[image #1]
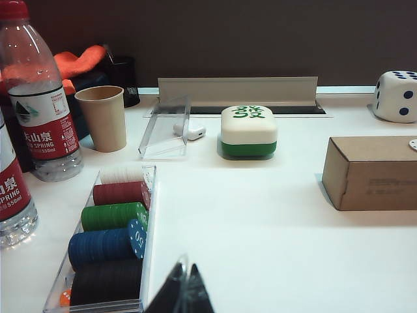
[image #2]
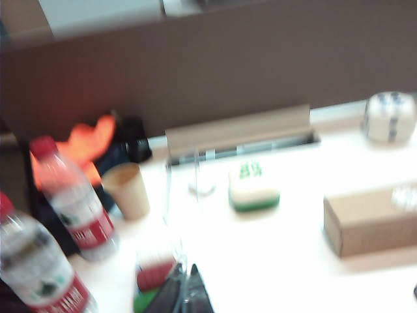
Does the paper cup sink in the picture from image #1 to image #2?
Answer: yes
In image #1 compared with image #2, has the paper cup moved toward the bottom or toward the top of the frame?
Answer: toward the top
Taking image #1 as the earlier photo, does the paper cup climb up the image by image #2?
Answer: no
